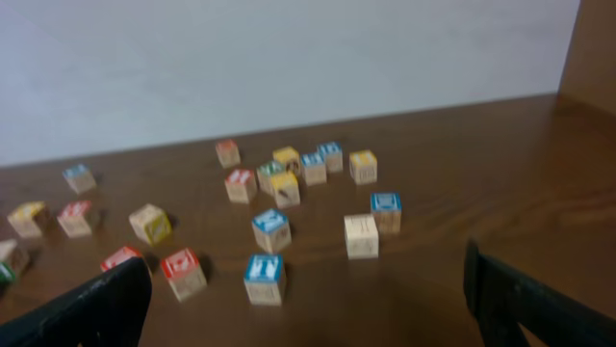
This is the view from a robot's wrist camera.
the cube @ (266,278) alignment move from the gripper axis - left: 0.034 m, then down: 0.124 m
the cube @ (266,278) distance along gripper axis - 0.136 m
